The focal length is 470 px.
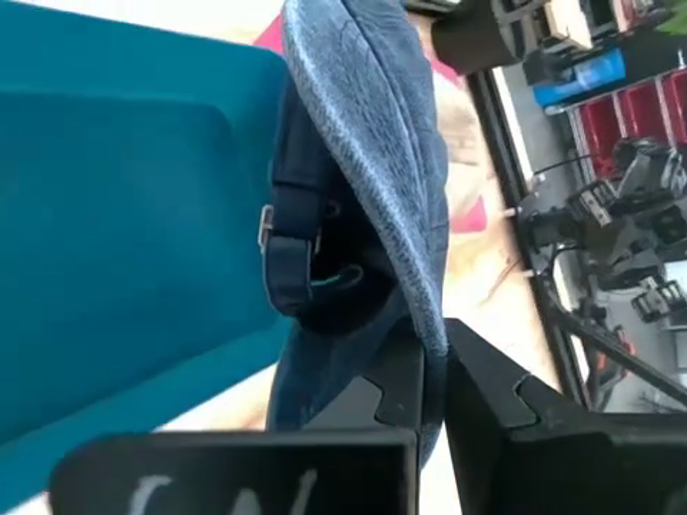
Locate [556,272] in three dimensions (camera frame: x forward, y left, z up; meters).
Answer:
(0.789, -0.378, -0.027)

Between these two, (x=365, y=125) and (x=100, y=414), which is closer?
(x=365, y=125)

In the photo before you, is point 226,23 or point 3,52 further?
point 226,23

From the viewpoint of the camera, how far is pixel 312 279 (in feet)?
0.40

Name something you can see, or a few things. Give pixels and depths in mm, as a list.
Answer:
- fabric (358, 159): 88 mm

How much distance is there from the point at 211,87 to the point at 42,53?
10.3 cm

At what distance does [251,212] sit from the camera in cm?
35.0

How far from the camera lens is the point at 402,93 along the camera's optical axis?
0.10 m

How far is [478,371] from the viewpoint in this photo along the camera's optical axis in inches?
2.96

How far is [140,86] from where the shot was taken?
28.3 cm

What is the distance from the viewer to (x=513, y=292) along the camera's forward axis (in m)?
0.70

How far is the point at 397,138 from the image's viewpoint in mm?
98

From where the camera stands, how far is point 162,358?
0.907 ft

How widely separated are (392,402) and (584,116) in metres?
4.46

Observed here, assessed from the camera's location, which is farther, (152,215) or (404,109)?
(152,215)

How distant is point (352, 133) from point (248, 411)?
265mm

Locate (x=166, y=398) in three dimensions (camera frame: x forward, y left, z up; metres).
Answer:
(0.245, 0.090, -0.072)

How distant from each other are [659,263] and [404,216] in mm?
537
